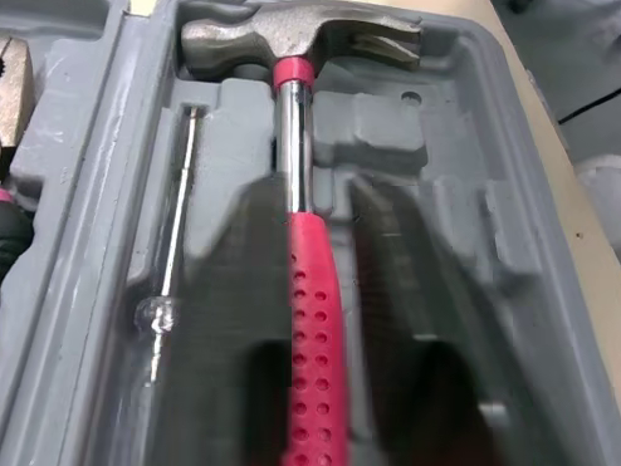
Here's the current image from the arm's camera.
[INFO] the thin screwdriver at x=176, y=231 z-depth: 12 cm
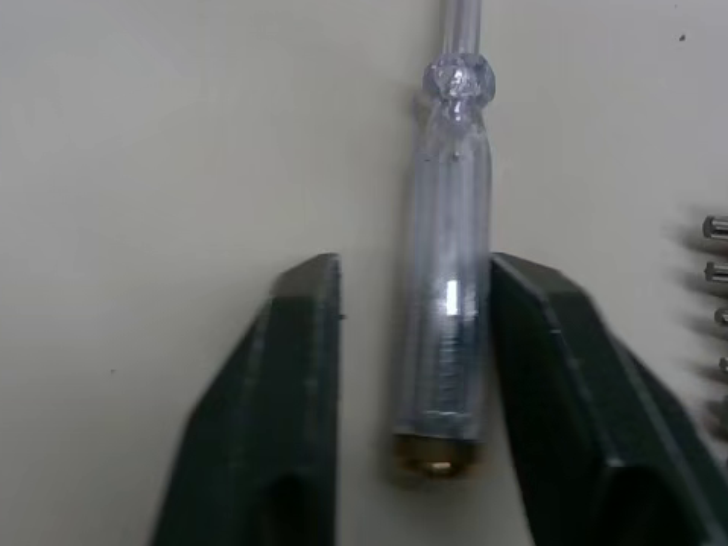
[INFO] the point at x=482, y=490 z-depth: 9 cm
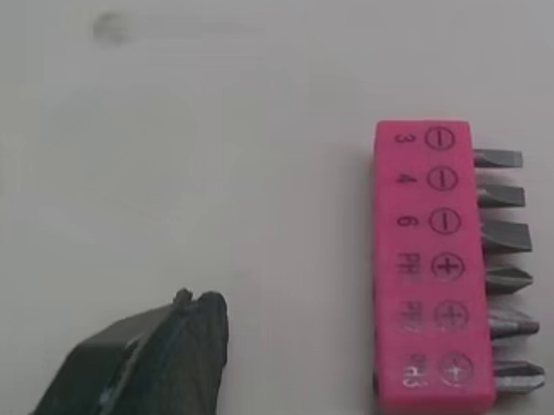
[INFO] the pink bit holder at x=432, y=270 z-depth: 10 cm
